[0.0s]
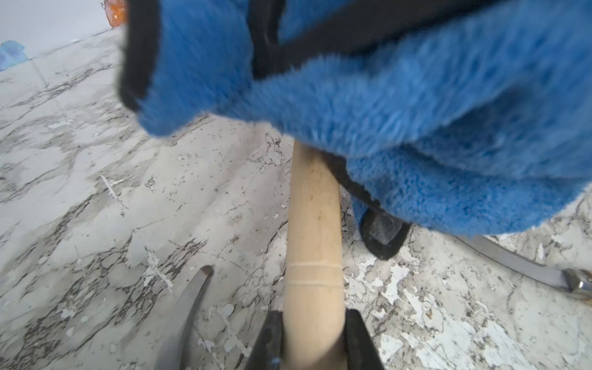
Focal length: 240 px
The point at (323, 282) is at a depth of 3 inches.
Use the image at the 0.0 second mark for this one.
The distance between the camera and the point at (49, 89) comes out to 11 inches.
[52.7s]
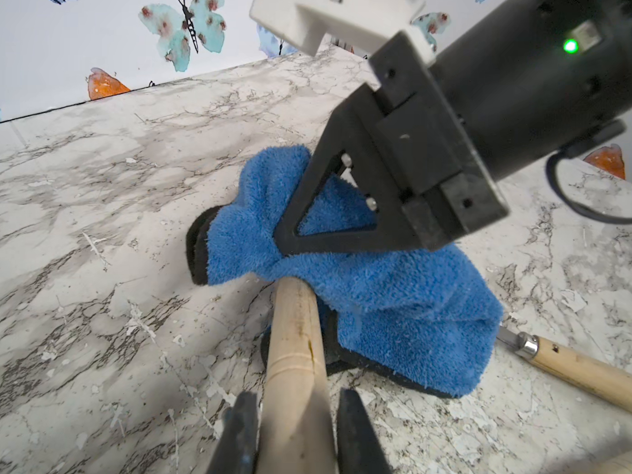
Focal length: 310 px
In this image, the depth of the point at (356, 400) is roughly 3 inches.
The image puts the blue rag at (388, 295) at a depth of 6 inches.
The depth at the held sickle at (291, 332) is 4 inches.
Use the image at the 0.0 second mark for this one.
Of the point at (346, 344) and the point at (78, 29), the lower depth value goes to the point at (346, 344).
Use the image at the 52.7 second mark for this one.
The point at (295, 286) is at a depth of 6 inches.
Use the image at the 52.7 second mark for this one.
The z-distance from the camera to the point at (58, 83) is 14 inches.
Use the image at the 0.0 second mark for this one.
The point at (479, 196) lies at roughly 3 inches from the camera.
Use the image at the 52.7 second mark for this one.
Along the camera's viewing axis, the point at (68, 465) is 6 inches out.
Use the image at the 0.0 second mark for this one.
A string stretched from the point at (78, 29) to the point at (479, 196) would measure 19 inches.
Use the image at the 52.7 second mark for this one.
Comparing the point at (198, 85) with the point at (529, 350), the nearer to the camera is the point at (529, 350).
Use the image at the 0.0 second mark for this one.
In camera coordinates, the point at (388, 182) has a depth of 3 inches.
